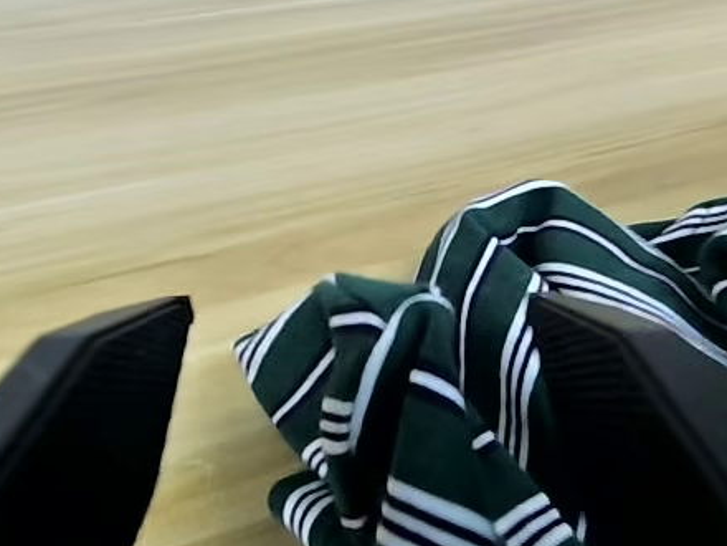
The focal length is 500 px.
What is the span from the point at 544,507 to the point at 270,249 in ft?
0.426

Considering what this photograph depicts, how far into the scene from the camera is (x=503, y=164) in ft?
0.751

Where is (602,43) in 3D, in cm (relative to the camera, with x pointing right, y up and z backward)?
(13.4, 13.0, -30.3)

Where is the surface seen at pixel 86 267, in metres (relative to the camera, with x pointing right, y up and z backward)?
(-0.103, 0.002, -0.177)

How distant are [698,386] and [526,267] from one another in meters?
0.071

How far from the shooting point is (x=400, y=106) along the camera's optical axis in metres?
0.255

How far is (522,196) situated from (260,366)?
0.091 meters

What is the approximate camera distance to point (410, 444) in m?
0.087

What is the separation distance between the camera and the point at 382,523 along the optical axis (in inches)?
3.40

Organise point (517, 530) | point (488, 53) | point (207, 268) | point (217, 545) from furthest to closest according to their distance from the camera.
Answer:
point (488, 53) → point (207, 268) → point (217, 545) → point (517, 530)

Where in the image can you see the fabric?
(471,411)

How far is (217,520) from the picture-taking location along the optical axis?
125 millimetres

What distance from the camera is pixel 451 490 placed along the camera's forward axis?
84 millimetres

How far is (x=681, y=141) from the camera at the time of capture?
0.809 feet

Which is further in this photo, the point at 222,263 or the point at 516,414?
the point at 222,263

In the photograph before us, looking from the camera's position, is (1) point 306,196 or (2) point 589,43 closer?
(1) point 306,196

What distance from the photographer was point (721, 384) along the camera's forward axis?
0.066 metres

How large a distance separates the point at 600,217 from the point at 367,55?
0.182 metres
